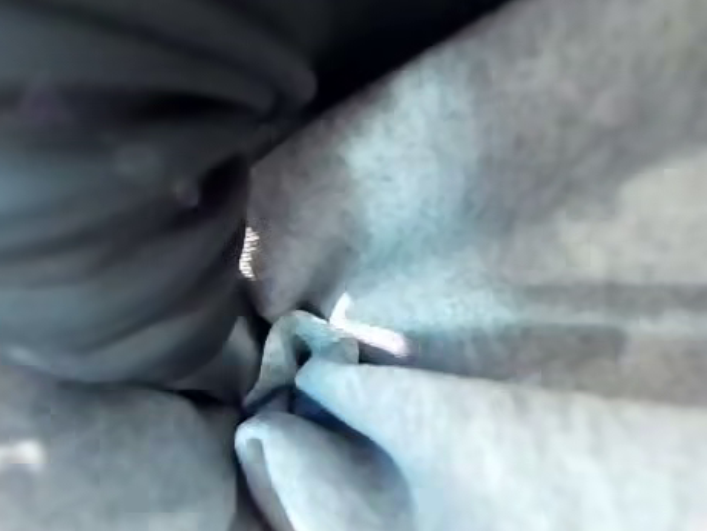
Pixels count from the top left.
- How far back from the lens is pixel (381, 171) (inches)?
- It's 2.7 inches away.
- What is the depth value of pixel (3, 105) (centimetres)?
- About 4.4 centimetres from the camera.
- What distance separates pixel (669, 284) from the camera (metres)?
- 0.064 metres or so.
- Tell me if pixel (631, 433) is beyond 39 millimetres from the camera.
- yes
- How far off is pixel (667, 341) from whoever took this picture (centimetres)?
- Estimated at 6.4 centimetres.
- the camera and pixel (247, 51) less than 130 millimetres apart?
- yes
